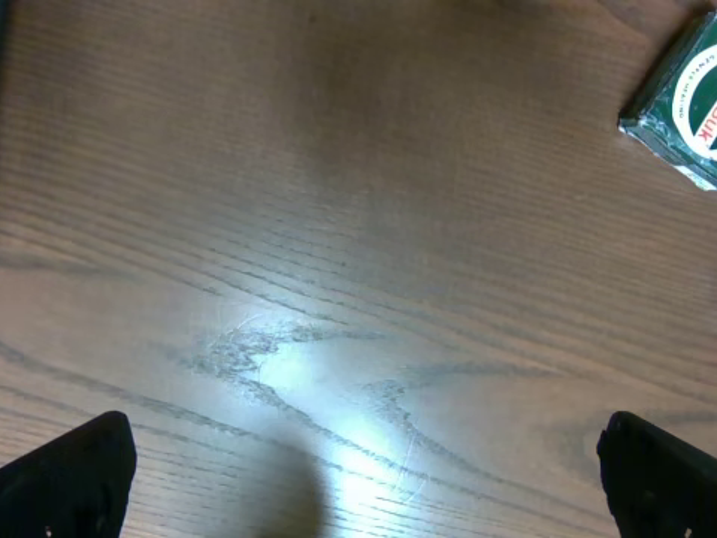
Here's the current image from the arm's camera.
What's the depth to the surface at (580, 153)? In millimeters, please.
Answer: 256
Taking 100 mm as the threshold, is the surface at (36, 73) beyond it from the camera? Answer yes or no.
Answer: yes
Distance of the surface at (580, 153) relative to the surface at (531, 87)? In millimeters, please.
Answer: 44
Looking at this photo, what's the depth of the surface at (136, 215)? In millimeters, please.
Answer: 247
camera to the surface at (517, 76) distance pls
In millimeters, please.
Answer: 247
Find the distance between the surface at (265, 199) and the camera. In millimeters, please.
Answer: 249
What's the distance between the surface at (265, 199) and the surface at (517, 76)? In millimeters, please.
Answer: 144
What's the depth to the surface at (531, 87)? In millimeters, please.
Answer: 248
